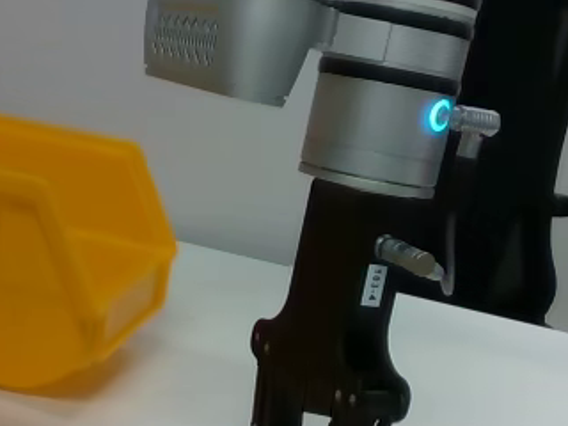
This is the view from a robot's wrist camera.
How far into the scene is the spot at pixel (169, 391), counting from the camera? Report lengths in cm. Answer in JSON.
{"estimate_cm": 58.9}
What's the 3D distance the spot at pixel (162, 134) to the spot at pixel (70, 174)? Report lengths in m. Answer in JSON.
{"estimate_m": 0.261}
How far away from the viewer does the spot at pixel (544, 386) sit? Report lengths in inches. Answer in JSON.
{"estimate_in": 27.9}
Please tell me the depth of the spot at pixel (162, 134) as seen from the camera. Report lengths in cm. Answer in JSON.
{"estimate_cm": 89.2}
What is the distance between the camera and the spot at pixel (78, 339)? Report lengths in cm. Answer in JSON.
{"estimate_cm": 52.7}
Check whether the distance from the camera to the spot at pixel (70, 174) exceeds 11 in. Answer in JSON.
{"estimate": true}
